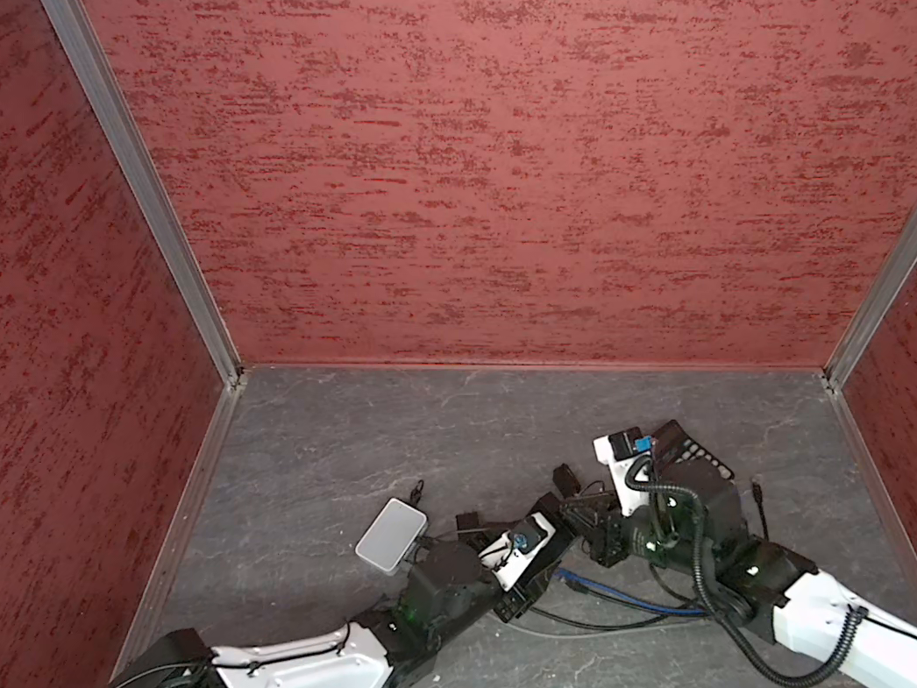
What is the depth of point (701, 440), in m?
1.135
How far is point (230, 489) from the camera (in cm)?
106.0
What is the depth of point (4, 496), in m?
0.710
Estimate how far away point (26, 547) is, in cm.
74.1
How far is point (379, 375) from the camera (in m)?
1.233
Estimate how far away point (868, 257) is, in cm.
108.7
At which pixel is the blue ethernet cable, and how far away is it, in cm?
(601, 588), 94.7 cm
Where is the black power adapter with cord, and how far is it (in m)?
(433, 542), 0.985 m
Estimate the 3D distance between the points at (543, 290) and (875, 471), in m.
0.690
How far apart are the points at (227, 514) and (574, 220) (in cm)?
73.6
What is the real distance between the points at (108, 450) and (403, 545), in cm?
43.4
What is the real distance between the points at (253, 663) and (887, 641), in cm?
49.9
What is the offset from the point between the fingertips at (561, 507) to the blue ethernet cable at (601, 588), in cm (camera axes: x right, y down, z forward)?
7.4, 14.0, 16.2
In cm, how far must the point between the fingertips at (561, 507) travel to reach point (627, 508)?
11.4
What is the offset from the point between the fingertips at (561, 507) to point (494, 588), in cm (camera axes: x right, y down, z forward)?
-8.2, 8.5, -6.0
